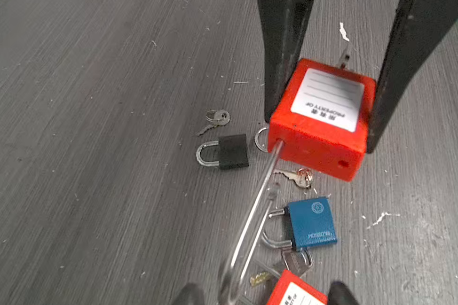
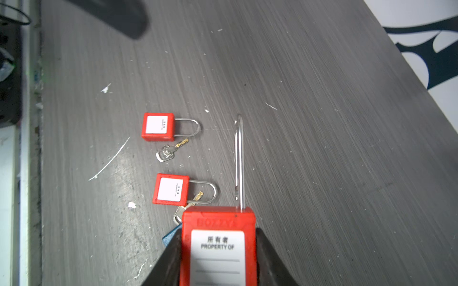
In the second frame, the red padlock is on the left.
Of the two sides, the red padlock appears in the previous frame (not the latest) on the right.
